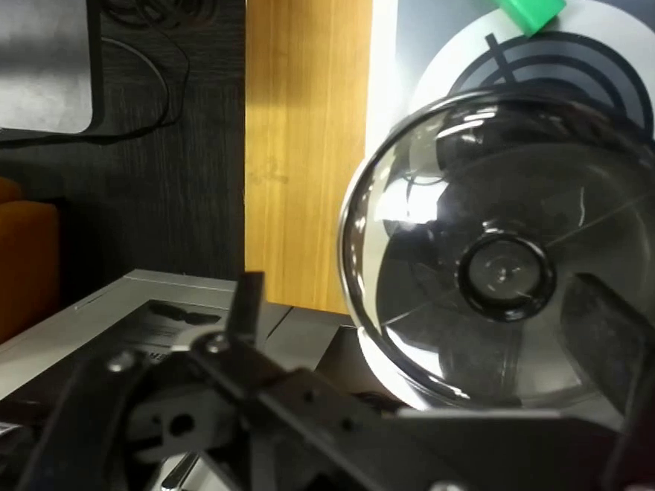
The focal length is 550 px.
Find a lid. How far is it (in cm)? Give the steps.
Position in the image: (519, 190)
Endpoints: (383, 352), (645, 135)
Size in pixels = √((645 - 383)² + (352 - 135)²) = 340 px
True size ≈ 11.5 cm
Distance = focal length · true size / size in pixels = 550 · 11.5 / 340 = 18.6 cm
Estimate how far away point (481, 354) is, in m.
0.190
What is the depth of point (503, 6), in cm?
22.3
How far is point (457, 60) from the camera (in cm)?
24.0
